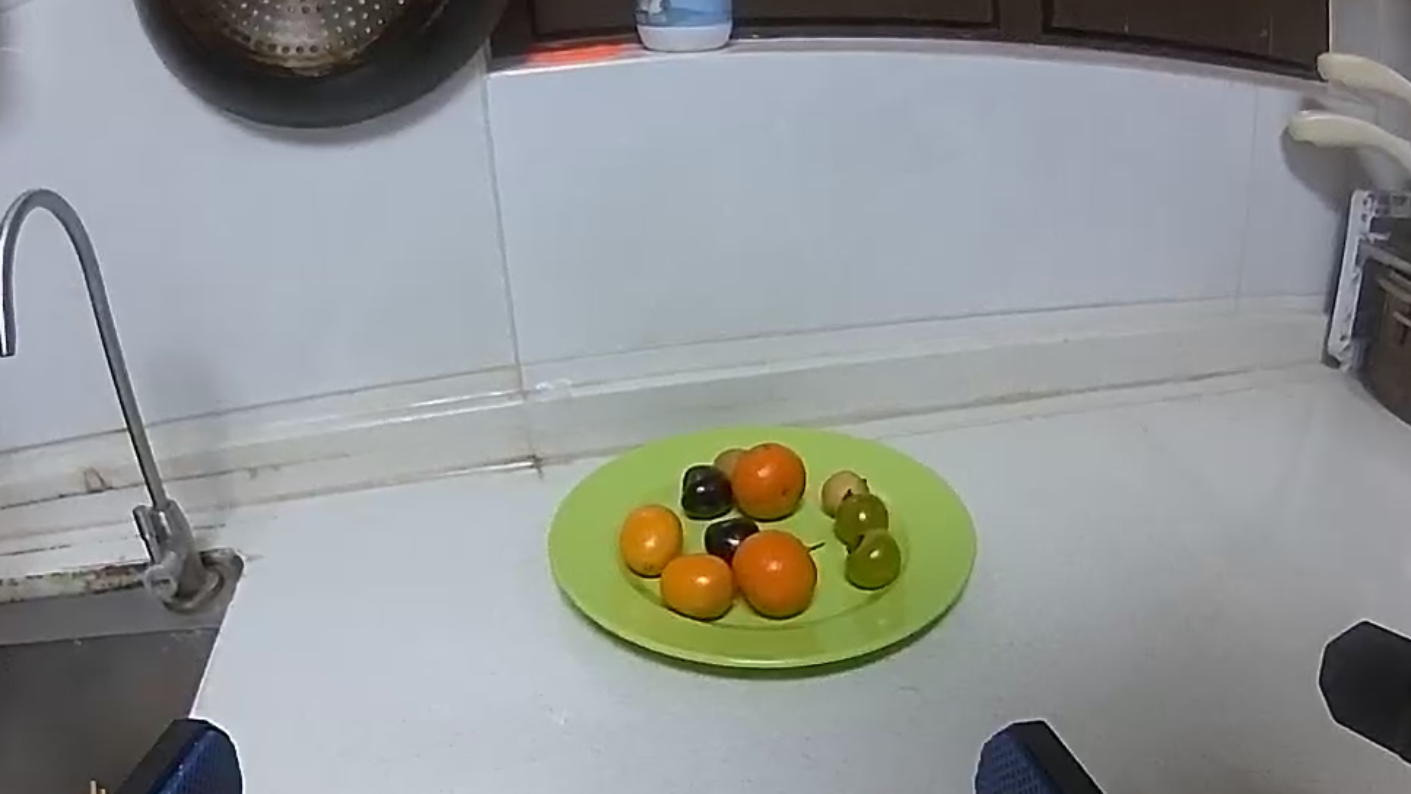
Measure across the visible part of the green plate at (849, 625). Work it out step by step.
Physical span ~ 21.5 cm
Opposite edges: (549, 548), (975, 548)
Apparent span = 975 - 549 = 426 px
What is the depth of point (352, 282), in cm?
52.4
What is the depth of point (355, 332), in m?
0.540
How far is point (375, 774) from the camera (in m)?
0.349
